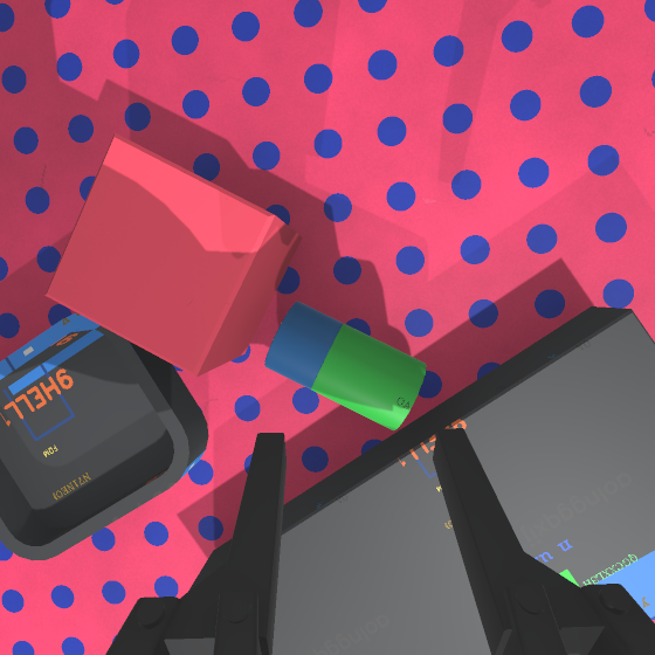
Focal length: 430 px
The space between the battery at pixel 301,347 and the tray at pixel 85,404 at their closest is 3.6 centimetres.
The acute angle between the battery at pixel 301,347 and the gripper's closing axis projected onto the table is 27 degrees.
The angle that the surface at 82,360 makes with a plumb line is 90 degrees.
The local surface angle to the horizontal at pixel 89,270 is 0 degrees.
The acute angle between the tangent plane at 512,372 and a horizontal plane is 90 degrees.
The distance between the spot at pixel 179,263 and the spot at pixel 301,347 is 4.6 centimetres.
